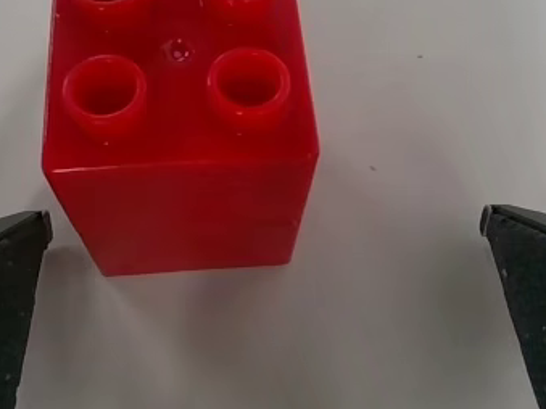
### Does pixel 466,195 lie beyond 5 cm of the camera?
yes

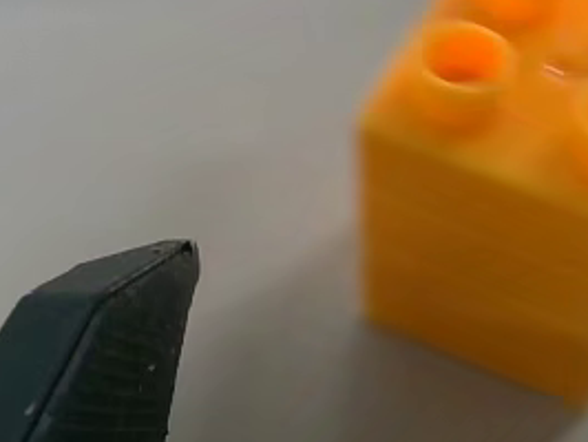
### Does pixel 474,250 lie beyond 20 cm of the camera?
no

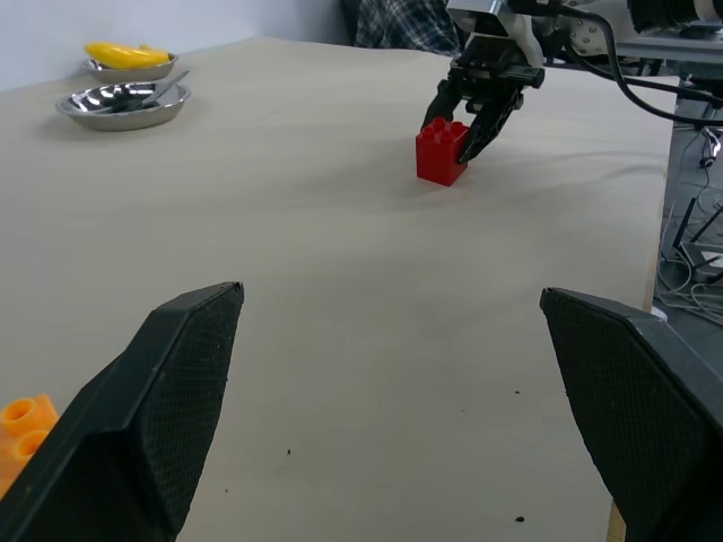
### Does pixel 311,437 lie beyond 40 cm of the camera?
no

